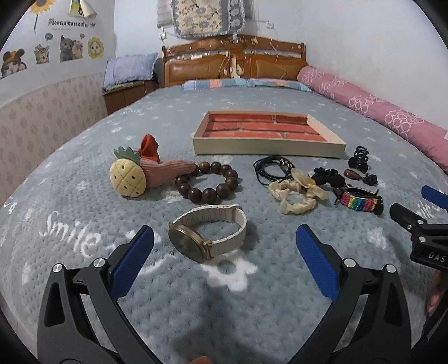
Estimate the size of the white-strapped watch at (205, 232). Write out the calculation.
True span ≈ 7.9 cm
Endpoints: (173, 245), (246, 216)
Span in the image = √((246 − 173)² + (245 − 216)²) = 79 px
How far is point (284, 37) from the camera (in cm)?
156.0
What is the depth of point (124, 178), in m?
0.21
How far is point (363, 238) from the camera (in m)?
0.15
